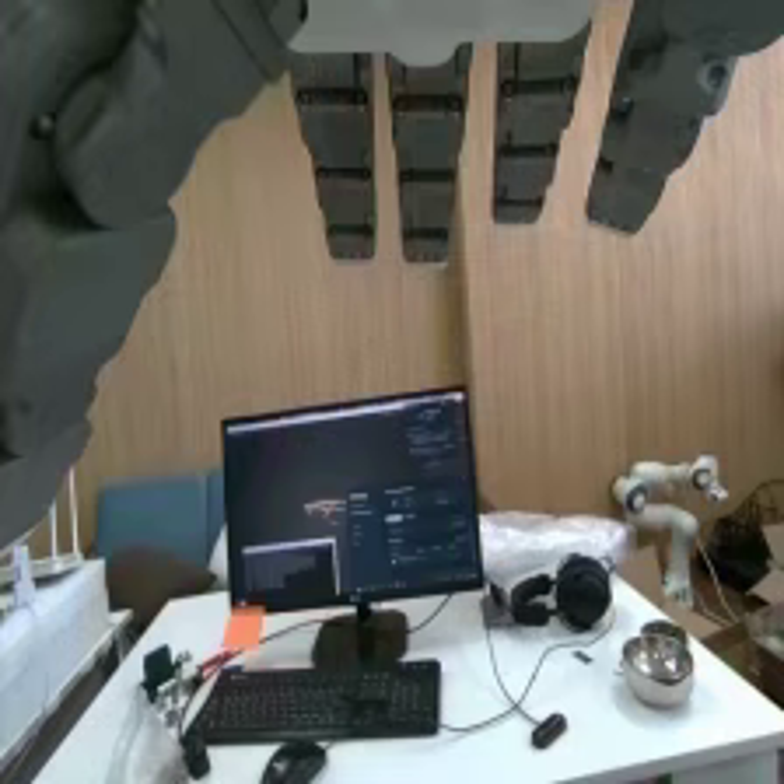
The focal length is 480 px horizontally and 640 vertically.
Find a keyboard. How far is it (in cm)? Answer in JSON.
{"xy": [316, 701], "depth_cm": 85.6}
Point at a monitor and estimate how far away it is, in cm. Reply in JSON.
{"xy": [351, 509], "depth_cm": 102.3}
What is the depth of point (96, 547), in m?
2.314
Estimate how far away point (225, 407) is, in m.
2.682
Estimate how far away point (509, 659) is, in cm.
92.5
